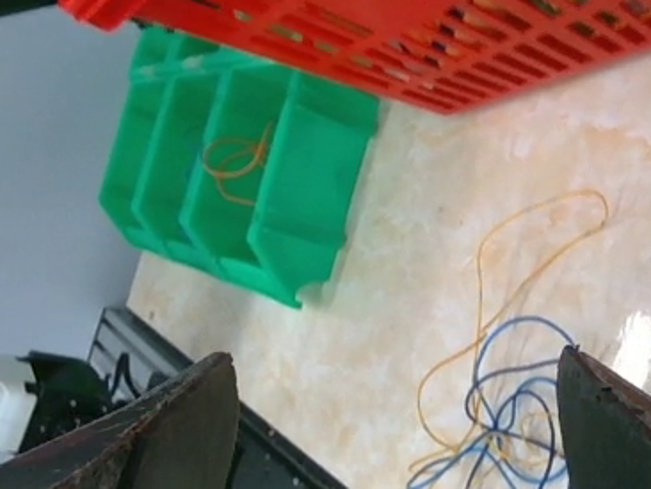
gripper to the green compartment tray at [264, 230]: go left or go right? Left
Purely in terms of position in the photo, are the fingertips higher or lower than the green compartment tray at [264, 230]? Lower
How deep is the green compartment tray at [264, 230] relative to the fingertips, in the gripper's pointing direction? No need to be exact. 25 cm
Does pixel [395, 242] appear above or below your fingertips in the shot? Above
